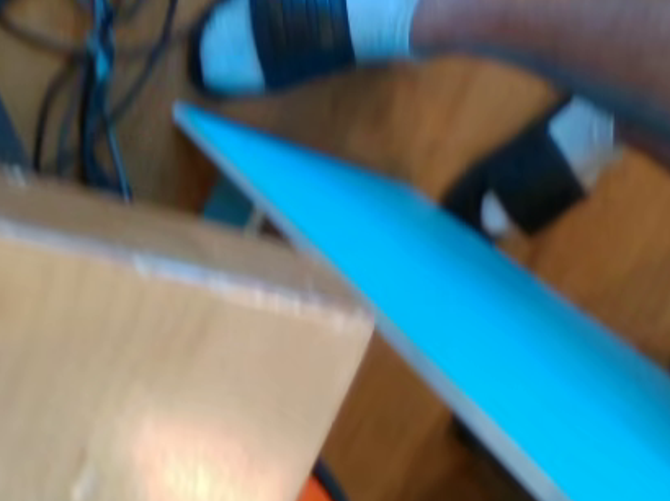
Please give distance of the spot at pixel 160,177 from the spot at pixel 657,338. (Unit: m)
0.395m or so.

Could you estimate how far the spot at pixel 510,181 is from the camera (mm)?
Around 578mm.

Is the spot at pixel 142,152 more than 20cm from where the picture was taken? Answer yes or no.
yes

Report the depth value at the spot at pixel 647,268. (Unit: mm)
Somewhere near 679mm.

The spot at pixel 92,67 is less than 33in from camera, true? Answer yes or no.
yes

